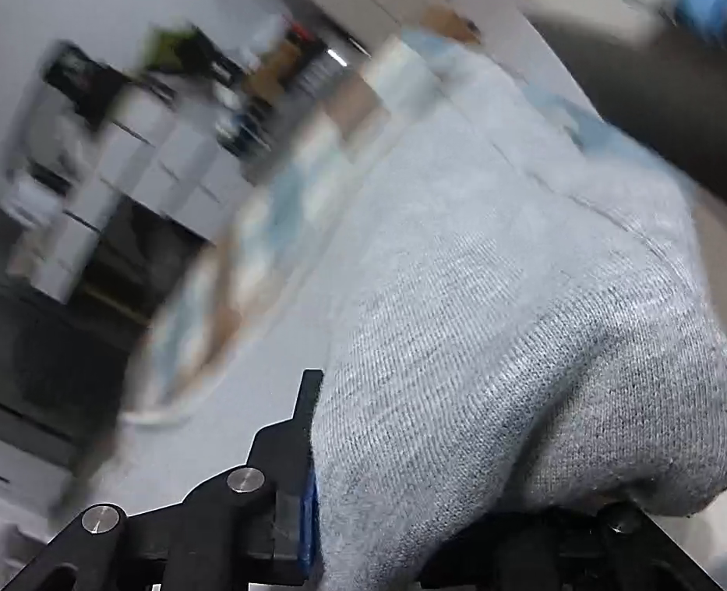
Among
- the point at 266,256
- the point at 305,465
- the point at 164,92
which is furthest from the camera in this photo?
the point at 164,92

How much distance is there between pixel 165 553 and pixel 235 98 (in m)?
1.35

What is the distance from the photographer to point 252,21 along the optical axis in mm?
1536

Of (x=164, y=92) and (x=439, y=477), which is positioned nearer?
(x=439, y=477)

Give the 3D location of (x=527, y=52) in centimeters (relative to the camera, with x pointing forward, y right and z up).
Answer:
(102.5, 40.7, 59.0)

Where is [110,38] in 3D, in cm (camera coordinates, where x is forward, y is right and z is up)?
(143.6, -95.8, 94.7)

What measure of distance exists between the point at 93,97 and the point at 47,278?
700 mm

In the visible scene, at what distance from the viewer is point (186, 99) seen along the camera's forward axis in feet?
4.70

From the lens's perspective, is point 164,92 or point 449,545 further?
point 164,92

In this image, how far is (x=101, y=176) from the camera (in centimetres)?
137.1

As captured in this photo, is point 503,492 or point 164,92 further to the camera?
point 164,92

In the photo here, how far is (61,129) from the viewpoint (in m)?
1.38

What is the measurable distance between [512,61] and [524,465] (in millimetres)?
1214

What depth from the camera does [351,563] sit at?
69 millimetres

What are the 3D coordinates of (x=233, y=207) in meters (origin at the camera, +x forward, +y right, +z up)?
(1.555, -0.437, 0.293)

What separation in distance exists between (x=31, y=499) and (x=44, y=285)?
1.93 meters

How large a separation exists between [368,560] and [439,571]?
12 millimetres

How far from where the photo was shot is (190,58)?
4.444ft

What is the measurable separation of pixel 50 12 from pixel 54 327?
124.6 centimetres

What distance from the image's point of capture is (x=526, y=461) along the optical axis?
0.07 metres

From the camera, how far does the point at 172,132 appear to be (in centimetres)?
133.8

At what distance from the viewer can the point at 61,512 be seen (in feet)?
7.93

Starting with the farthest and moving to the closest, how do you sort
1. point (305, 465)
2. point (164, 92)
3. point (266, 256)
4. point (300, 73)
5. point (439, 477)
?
1. point (164, 92)
2. point (300, 73)
3. point (266, 256)
4. point (305, 465)
5. point (439, 477)
